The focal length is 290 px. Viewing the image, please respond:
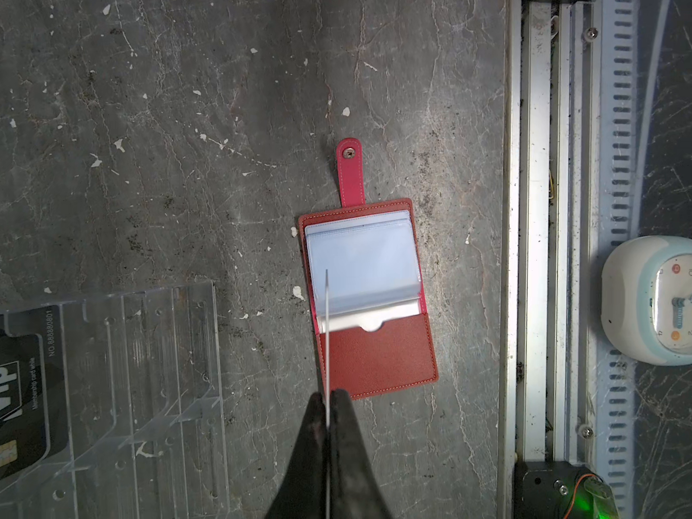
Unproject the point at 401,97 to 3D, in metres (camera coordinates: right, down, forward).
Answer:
(0.051, -0.141, 0.266)

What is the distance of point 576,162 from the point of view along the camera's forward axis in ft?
0.938

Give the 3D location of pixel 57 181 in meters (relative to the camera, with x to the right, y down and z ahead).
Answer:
(-0.252, -0.064, 0.236)

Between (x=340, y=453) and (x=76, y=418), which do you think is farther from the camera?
(x=76, y=418)

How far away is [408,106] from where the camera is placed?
267mm

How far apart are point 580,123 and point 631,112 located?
53 mm

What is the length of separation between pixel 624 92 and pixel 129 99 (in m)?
0.462

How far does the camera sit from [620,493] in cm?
30.2

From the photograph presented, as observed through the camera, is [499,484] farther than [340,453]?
Yes

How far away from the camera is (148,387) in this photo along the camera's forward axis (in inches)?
9.93

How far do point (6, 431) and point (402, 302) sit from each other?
27.4 cm

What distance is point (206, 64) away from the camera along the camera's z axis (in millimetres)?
246

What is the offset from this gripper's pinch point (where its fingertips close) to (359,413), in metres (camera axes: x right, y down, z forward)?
(0.017, 0.085, 0.179)

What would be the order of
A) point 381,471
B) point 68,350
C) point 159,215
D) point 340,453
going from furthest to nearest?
point 381,471 > point 159,215 > point 68,350 > point 340,453

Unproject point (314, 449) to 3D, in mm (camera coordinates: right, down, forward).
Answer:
(-8, 42, 70)

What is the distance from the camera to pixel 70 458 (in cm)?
18.1

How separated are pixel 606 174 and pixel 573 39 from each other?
0.411ft

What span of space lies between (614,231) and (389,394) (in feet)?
0.851

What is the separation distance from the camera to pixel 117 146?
0.789 ft

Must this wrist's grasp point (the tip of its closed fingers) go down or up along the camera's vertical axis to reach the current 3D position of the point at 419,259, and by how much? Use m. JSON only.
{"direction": "up", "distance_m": 0.047}

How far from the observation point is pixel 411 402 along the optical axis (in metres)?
0.280

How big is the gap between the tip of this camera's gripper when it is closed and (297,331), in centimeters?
17.4

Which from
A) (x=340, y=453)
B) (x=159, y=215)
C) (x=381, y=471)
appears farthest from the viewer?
(x=381, y=471)

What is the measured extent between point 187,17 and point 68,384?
0.287 m

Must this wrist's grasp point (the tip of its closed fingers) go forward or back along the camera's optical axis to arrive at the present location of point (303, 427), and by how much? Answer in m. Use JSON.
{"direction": "back", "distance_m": 0.019}

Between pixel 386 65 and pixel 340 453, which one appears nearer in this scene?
pixel 340 453

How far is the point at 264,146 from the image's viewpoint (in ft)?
0.835
